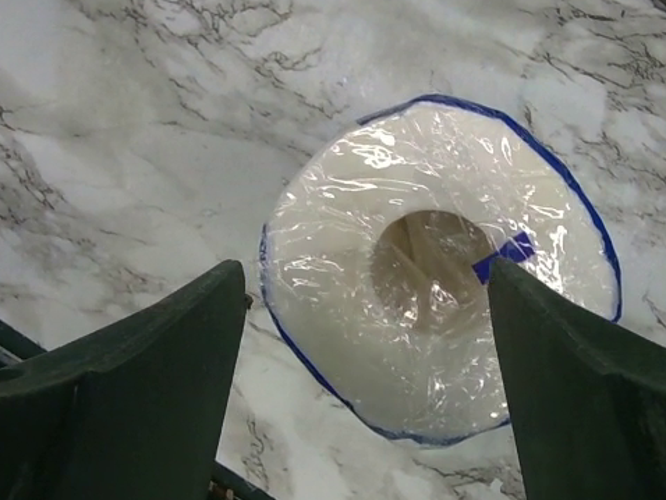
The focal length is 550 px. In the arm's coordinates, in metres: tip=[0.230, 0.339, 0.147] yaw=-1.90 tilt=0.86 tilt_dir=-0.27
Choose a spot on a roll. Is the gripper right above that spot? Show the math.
Roll: at (385, 237)
Where the gripper would land: (371, 262)
Gap right in the image ≈ 0.004 m
Gap up in the image ≈ 0.008 m
Image right, in the arm's axes = (cos(yaw), sin(yaw)) = (cos(-1.90), sin(-1.90)) = (-0.323, -0.946)
Image up, in the arm's axes = (-sin(yaw), cos(yaw)) = (0.946, -0.323)
Move = gap right × image right + gap up × image up = 0.004 × (-0.323, -0.946) + 0.008 × (0.946, -0.323) = (0.006, -0.006) m
Goal = tip + move = (0.230, 0.339) + (0.006, -0.006) = (0.236, 0.333) m
Distance to move = √(0.006² + (-0.006)²) = 0.008 m
Lined up (within 0.02 m)? 0.008 < 0.02, so yes
